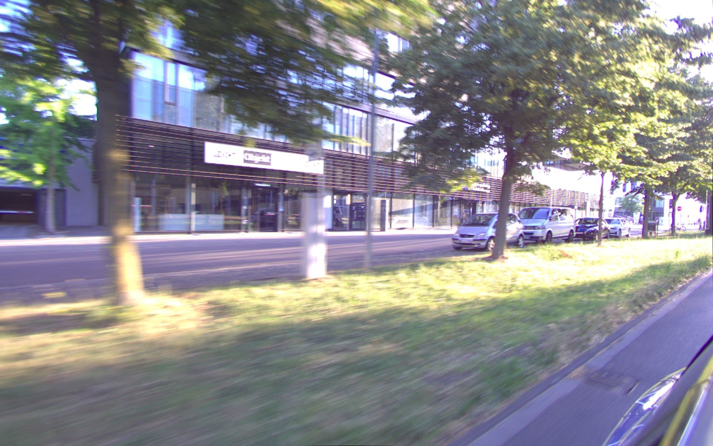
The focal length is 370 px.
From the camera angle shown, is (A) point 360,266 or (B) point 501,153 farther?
(B) point 501,153

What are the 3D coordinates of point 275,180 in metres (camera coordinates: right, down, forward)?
(-4.25, -2.03, 20.51)

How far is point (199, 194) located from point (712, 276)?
22.3 m

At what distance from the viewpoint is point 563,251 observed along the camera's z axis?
13.5 meters

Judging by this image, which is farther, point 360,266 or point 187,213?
point 187,213

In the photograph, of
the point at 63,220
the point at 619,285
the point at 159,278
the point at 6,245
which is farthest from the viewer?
the point at 63,220

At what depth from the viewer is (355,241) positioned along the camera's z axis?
1770cm

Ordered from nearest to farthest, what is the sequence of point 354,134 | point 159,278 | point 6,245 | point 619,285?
point 354,134, point 619,285, point 159,278, point 6,245

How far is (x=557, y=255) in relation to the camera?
12490 mm

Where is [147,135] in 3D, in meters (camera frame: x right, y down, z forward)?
(-10.15, -3.98, 18.35)

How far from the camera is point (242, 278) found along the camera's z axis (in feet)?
24.3

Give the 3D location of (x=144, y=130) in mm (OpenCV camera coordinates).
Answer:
(-9414, -3846, 16745)

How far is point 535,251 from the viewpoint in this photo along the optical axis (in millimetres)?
13276

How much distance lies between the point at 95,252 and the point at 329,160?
48.2ft

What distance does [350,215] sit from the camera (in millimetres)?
24677

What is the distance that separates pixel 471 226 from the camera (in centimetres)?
1537

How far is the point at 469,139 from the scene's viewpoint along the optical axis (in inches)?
415

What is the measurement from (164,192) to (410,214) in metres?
17.3

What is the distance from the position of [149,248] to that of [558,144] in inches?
545

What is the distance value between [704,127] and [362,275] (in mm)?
24250

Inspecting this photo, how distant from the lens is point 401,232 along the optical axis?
79.3ft

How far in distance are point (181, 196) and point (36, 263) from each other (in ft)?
39.7
